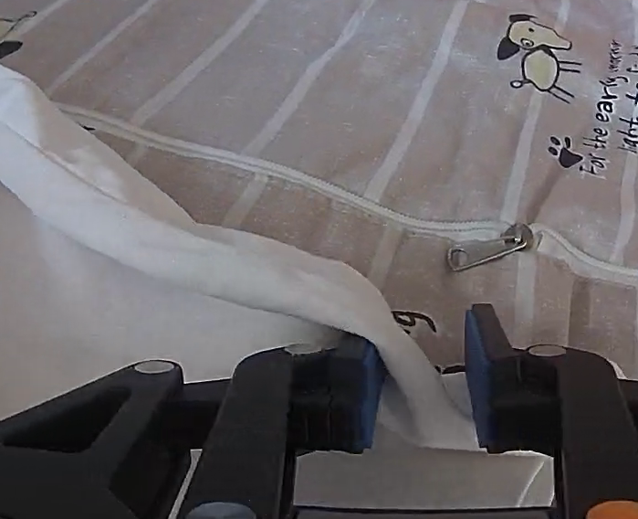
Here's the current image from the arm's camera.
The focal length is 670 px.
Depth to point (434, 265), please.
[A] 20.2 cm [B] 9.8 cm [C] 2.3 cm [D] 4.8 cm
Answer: [A]
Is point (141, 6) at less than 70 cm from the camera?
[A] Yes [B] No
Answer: [A]
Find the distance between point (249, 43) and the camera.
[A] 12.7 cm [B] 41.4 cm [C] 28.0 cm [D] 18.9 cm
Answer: [C]
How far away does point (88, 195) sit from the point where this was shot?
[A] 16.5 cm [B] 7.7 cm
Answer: [A]
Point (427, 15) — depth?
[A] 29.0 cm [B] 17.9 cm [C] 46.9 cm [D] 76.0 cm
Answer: [A]
